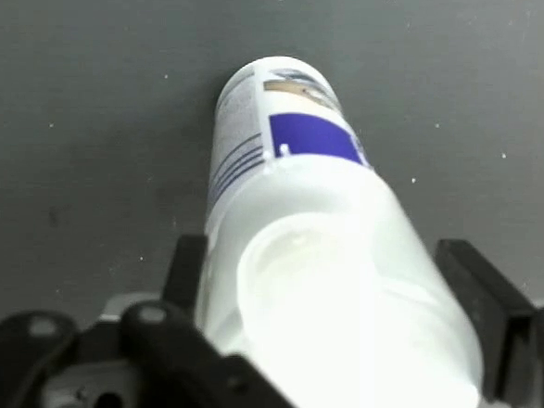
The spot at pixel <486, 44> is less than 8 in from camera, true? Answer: No
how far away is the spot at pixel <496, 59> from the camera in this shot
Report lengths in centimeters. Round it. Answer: The camera is 34 cm from the spot at pixel <496, 59>.
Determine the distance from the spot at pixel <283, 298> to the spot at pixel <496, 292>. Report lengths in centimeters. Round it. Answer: Looks like 4 cm.
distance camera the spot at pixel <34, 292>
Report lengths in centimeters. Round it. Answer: Roughly 38 cm from the viewpoint.
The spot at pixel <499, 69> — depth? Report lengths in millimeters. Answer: The camera is 342 mm from the spot at pixel <499, 69>.
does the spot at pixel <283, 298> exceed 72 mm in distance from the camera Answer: Yes
